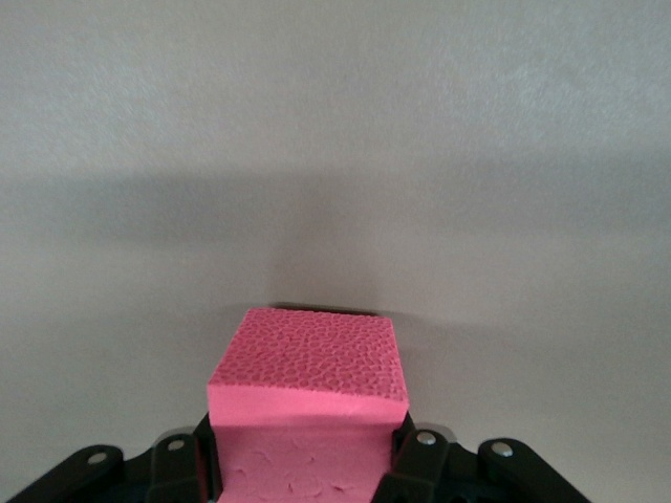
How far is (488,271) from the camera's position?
172mm

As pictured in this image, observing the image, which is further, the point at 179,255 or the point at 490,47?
the point at 179,255

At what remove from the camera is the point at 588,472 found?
0.638 feet

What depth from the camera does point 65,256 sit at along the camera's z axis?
18.2 centimetres

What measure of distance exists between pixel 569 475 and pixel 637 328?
0.080 meters

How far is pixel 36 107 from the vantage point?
0.167 metres

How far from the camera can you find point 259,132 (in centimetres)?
16.3

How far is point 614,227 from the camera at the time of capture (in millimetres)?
165

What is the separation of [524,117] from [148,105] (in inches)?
5.90

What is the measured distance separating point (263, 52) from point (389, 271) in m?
0.101

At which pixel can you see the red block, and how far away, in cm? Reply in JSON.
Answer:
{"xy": [307, 405], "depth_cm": 11.8}

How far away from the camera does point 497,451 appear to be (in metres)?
0.105

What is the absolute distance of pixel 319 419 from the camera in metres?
0.119

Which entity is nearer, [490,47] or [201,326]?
[490,47]

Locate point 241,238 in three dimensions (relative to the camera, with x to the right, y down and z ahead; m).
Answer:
(-0.042, -0.006, 0.175)

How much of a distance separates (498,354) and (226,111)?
0.514 feet

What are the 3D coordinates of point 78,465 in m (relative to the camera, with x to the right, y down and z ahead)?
(-0.066, 0.054, 0.102)
